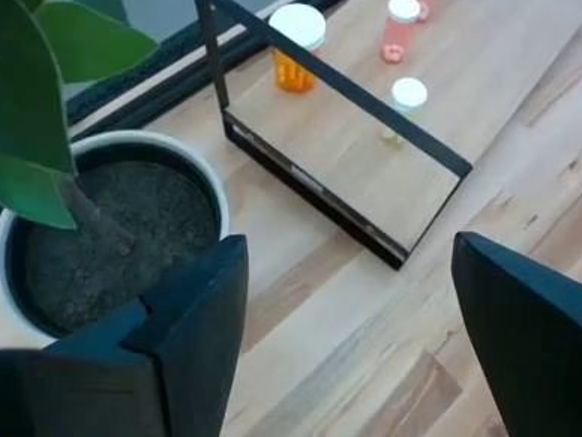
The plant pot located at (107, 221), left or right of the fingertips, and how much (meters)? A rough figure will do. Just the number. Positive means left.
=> 0.12
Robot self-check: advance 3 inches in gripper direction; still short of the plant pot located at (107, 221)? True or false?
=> true
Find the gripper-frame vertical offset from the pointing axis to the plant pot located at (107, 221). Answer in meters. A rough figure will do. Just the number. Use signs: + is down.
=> 0.06
